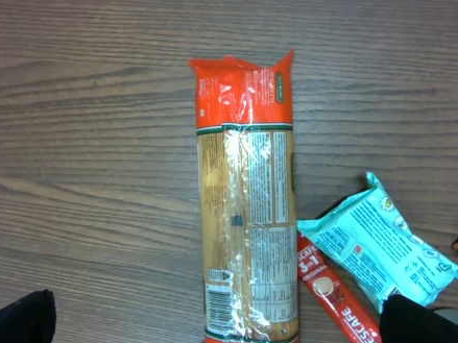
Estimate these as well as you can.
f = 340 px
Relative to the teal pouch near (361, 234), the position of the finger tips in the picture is lower.
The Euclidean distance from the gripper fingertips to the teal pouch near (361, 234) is 216mm.
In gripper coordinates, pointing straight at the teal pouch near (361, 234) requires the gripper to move down.
